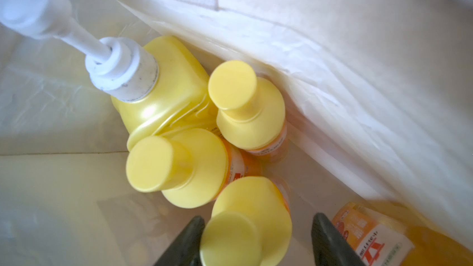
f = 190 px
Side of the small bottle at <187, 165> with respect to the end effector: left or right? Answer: The small bottle at <187, 165>? left.
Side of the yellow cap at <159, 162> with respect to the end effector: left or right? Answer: The yellow cap at <159, 162>? left.
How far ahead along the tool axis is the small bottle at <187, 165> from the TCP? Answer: Something like 0.025 meters.
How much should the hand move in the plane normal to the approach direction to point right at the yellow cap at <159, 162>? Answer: The gripper should go 0.053 meters to the left and 0.024 meters up.
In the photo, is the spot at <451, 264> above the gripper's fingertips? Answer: No.
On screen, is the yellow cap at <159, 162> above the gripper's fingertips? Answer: Yes.
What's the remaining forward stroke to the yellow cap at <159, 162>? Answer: Roughly 0.015 meters ahead of the tips.
